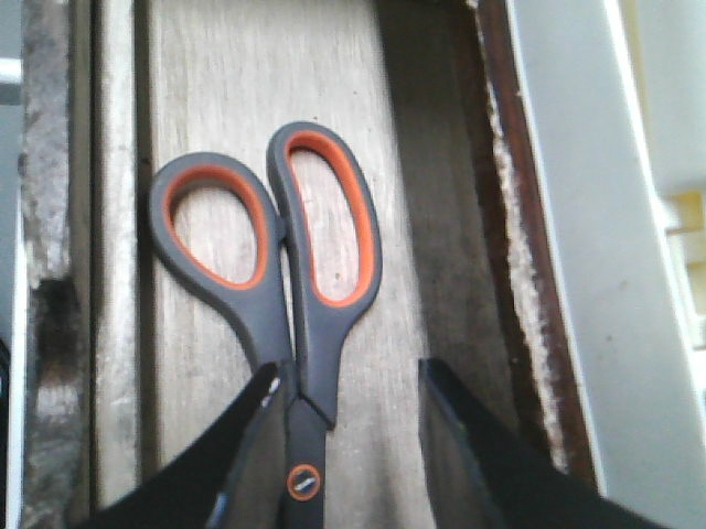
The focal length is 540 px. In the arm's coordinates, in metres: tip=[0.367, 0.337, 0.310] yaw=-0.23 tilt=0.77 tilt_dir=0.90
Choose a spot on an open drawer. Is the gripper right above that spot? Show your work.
Open drawer: pixel (221, 88)
Going straight down, the gripper lands at: (283, 412)
Gap right in the picture ≈ -0.026 m
Gap up in the picture ≈ 0.112 m
Picture right, in the arm's axes = (cos(yaw), sin(yaw)) = (cos(-0.23), sin(-0.23)) = (0.974, -0.228)
Picture up, in the arm's axes = (-sin(yaw), cos(yaw)) = (0.228, 0.974)
Move = gap right × picture right + gap up × picture up = -0.026 × (0.974, -0.228) + 0.112 × (0.228, 0.974) = (0.000, 0.115) m
Target = tip + move = (0.367, 0.337) + (0.000, 0.115) = (0.367, 0.452) m
Distance to move = √(0.000² + 0.115²) = 0.115 m
Lined up (within 0.02 m)? 0.115 ≥ 0.02, so no
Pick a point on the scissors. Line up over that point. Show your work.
Scissors: pixel (311, 353)
Going straight down, the gripper lands at: (283, 412)
Gap right in the picture ≈ 0.006 m
Gap up in the picture ≈ 0.017 m
Picture right, in the arm's axes = (cos(yaw), sin(yaw)) = (cos(-0.23), sin(-0.23)) = (0.974, -0.228)
Picture up, in the arm's axes = (-sin(yaw), cos(yaw)) = (0.228, 0.974)
Move = gap right × picture right + gap up × picture up = 0.006 × (0.974, -0.228) + 0.017 × (0.228, 0.974) = (0.010, 0.015) m
Target = tip + move = (0.367, 0.337) + (0.010, 0.015) = (0.377, 0.352) m
Distance to move = √(0.010² + 0.015²) = 0.018 m
Lined up before the move (within 0.02 m)? 0.018 < 0.02, so yes
